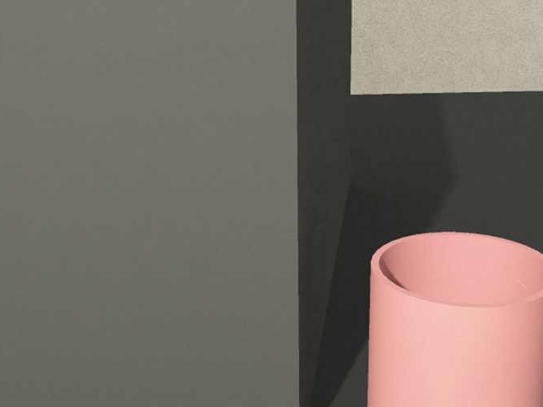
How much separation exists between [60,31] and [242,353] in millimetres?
153

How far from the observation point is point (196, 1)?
0.31 meters

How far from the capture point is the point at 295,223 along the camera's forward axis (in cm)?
33.1

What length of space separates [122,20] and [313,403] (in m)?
0.21

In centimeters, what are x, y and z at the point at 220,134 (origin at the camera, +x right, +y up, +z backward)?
(-2.0, 2.7, -32.3)

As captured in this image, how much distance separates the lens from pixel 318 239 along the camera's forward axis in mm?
434

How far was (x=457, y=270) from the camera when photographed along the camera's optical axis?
360 mm

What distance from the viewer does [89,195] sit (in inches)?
13.40

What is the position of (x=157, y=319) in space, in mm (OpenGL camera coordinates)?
(-49, -50, -355)

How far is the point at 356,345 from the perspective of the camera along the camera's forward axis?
0.47m

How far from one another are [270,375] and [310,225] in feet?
0.24

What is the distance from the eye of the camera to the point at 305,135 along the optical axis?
351 mm

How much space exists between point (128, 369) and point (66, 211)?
7.7 cm

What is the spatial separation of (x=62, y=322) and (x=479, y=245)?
185 mm

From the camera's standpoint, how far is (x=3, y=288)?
1.186 ft

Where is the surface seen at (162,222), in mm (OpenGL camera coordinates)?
(-45, -8, -340)

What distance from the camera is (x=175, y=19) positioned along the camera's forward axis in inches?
12.22
